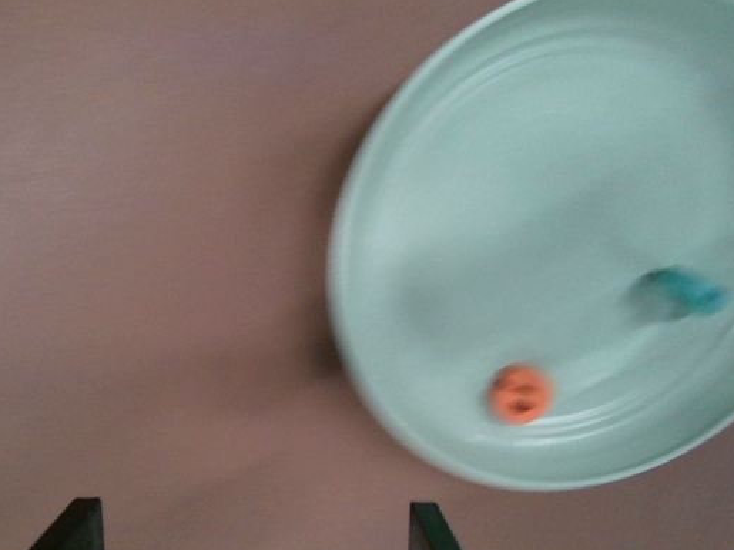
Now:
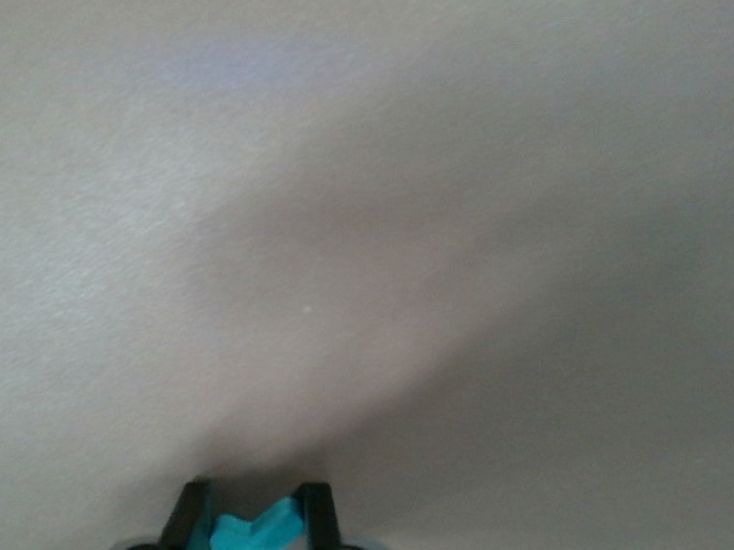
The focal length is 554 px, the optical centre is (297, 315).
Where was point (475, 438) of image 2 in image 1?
[52, 481]
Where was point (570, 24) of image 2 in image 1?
[88, 270]
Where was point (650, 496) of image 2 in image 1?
[155, 519]
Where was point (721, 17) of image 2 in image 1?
[171, 277]
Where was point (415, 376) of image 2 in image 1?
[14, 447]
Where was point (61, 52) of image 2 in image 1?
out of view
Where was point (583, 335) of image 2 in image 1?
[109, 433]
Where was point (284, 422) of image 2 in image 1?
out of view
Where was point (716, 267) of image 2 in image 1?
[180, 404]
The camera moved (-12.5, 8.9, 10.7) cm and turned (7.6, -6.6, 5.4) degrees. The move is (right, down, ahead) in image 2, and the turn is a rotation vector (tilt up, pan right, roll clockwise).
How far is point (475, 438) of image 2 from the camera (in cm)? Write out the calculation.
In image 1: (52, 481)
Lens distortion: small
With the camera's turn undone = (52, 481) rotated by (-7.6, 6.6, -5.4) degrees = (134, 576)
Parallax in x = 134 - 475 = -341 px
Pixels from centre = 134 - 297 = -163 px
Depth = (focal length * move right - pixels from centre * move ahead) / parallax = (554 * (-12.5) - (-163) * 10.7) / (-341) = (-6925 - (-1744.1)) / (-341) = -5180.9 / (-341) = 15.2 cm
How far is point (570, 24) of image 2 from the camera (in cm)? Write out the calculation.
In image 1: (88, 270)
Lens distortion: small
With the camera's turn undone = (88, 270) rotated by (-7.6, 6.6, -5.4) degrees = (158, 360)
Parallax in x = 158 - 570 = -412 px
Pixels from centre = 158 - 297 = -139 px
Depth = (focal length * move right - pixels from centre * move ahead) / parallax = (554 * (-12.5) - (-139) * 10.7) / (-412) = (-6925 - (-1487.3)) / (-412) = -5437.7 / (-412) = 13.2 cm
